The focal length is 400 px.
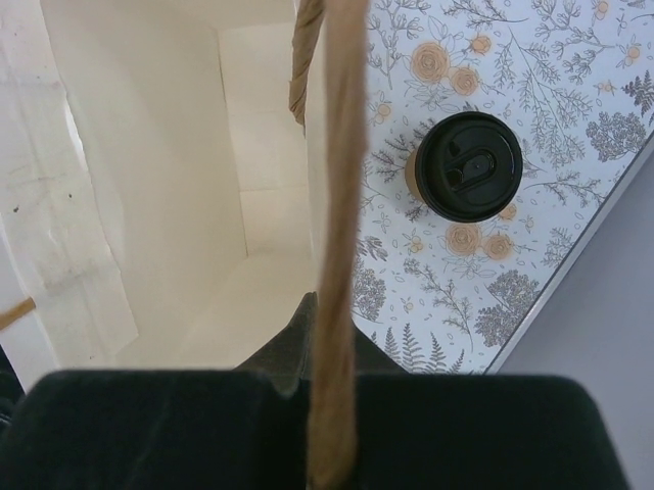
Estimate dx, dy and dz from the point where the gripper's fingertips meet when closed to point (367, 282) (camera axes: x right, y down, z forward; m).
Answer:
(0.044, 0.016, 0.277)

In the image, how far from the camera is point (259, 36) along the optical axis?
0.37 m

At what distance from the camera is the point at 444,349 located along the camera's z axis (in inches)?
17.54

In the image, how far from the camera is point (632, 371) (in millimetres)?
365

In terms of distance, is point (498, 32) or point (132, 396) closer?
point (132, 396)

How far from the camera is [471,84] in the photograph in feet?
1.34

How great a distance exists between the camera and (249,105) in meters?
0.39

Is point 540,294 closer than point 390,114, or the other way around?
point 390,114

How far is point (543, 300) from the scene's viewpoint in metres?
0.45

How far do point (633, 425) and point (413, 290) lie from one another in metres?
0.22

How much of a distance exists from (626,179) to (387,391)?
52.8 centimetres

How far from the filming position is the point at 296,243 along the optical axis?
41.9 cm

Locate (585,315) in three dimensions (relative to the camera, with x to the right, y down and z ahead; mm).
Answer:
(282, 73, 435)

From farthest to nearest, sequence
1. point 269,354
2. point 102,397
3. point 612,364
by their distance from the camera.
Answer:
point 612,364 > point 269,354 > point 102,397

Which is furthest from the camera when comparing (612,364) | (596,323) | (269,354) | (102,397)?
(596,323)

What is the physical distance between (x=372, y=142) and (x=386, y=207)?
68mm

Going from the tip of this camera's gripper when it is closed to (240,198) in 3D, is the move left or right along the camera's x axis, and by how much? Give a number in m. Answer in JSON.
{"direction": "left", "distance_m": 0.086}

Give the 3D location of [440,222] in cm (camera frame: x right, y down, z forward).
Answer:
(12.0, -2.9, 42.5)

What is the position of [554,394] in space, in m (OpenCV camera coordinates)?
(0.019, 0.012, 0.033)

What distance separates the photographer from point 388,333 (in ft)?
1.43

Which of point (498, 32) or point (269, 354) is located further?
point (498, 32)

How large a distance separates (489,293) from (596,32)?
29.2 cm

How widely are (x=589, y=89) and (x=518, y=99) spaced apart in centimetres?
7.8

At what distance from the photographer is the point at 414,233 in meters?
0.42

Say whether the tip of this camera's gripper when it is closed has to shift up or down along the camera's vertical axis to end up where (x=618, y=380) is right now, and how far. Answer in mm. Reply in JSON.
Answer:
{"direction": "down", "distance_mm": 103}

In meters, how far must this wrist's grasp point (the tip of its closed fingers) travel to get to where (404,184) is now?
0.29

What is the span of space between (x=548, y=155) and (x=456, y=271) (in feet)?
0.51
